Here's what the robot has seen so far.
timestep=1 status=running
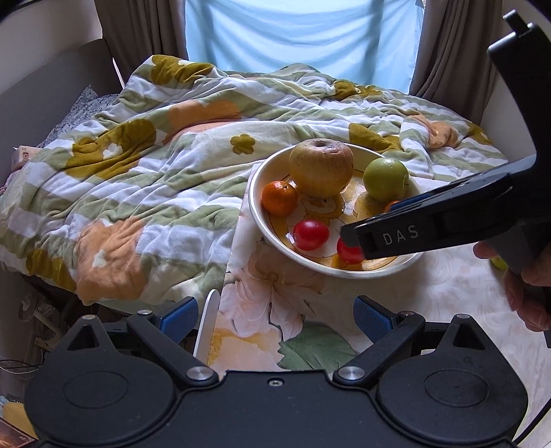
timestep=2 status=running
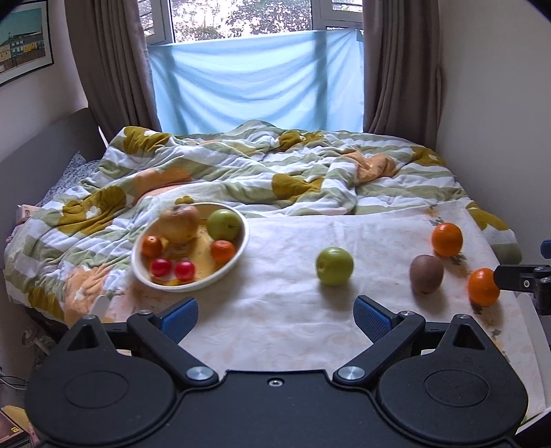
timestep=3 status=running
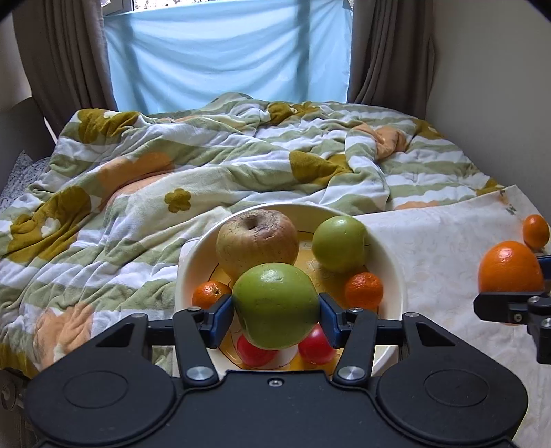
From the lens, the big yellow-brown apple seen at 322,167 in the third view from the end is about 24.2 centimeters away.
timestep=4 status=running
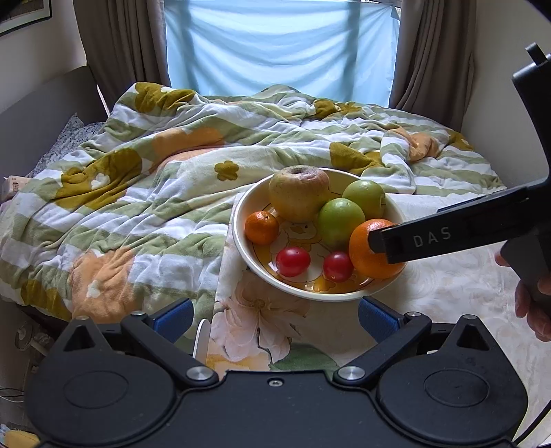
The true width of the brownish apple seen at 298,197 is 6.7 centimeters.
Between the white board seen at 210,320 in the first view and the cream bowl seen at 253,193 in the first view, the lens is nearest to the white board.
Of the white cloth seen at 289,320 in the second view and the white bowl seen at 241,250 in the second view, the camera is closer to the white cloth.
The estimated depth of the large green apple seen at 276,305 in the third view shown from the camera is 11.9 centimeters.
